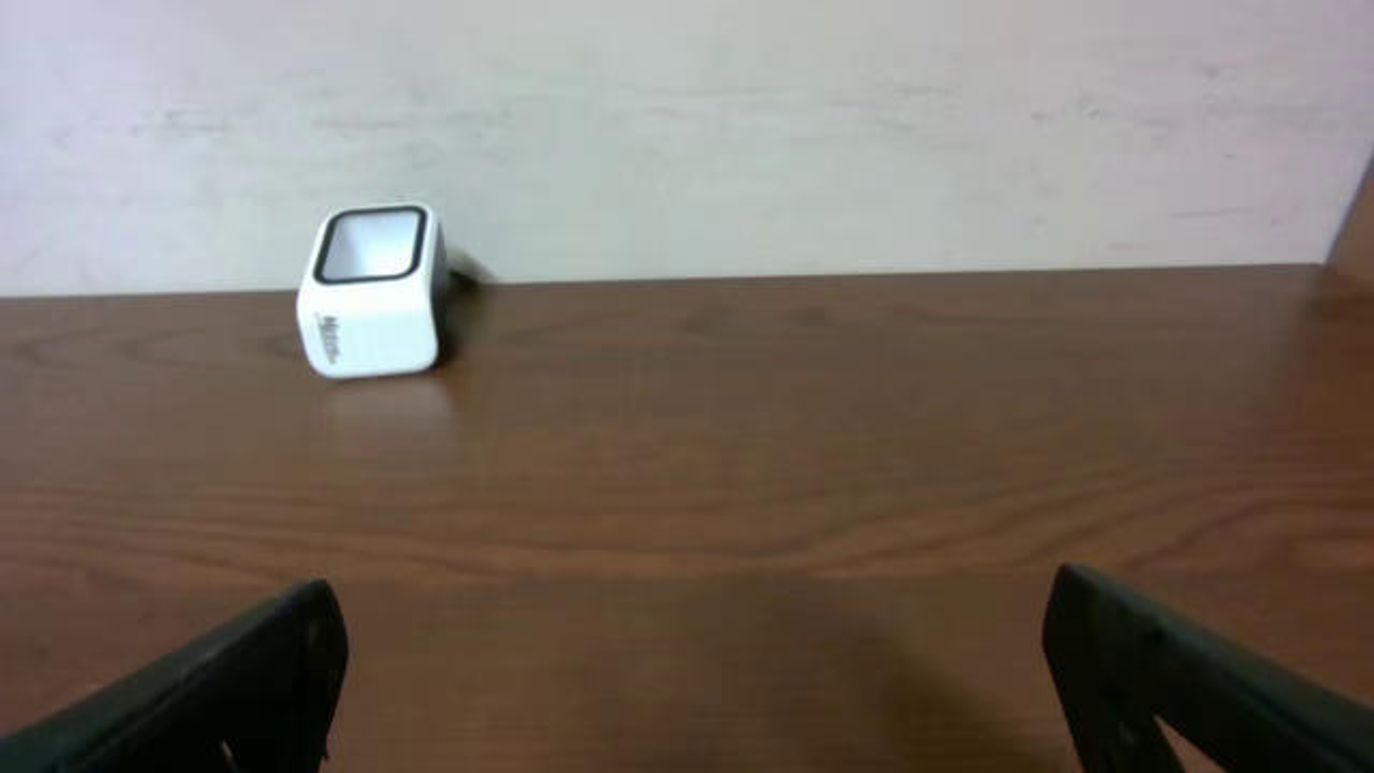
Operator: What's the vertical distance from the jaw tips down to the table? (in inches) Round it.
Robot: 6 inches
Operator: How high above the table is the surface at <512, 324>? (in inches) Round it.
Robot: 0 inches
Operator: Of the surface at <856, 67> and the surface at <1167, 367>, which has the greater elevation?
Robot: the surface at <856, 67>
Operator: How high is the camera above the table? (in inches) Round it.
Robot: 9 inches
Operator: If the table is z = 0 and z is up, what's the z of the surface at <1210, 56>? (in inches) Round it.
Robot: 6 inches
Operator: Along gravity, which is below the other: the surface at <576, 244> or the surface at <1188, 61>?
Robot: the surface at <576, 244>
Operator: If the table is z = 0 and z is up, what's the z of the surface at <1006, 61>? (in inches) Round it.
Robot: 6 inches
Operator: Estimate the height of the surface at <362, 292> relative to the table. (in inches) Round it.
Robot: 2 inches
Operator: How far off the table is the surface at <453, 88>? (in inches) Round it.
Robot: 6 inches
